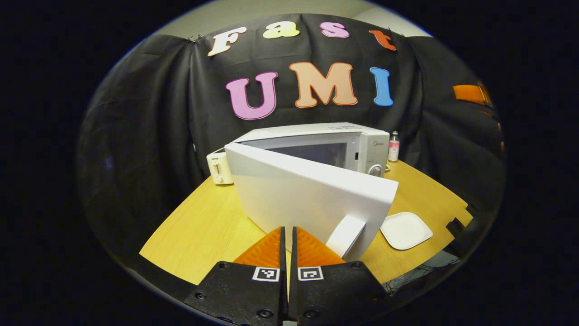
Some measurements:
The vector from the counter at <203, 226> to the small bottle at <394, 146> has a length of 90.4 centimeters.
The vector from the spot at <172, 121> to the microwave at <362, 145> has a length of 92.8 centimeters.
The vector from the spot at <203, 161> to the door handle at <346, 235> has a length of 96.5 centimeters.
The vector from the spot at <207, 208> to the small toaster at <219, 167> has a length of 19.8 centimeters.
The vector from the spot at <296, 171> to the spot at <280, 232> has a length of 7.2 centimeters.
